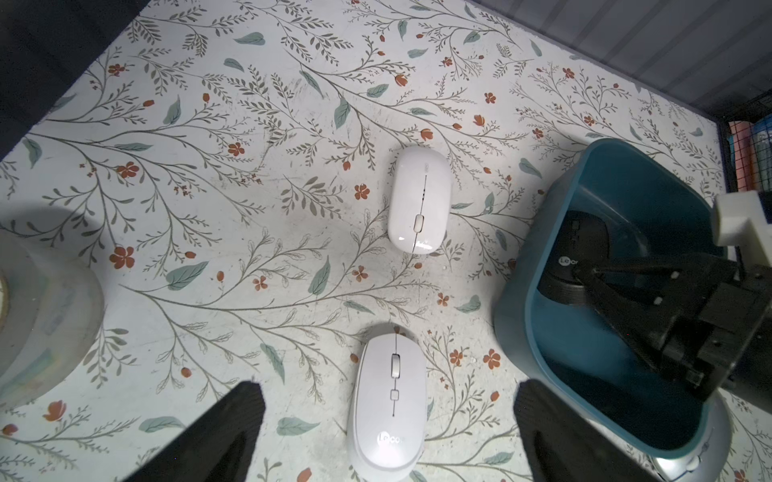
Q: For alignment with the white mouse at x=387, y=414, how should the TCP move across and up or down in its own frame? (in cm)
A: 0.1 cm right, 11.6 cm down
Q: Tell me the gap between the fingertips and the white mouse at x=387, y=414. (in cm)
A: 13.3 cm
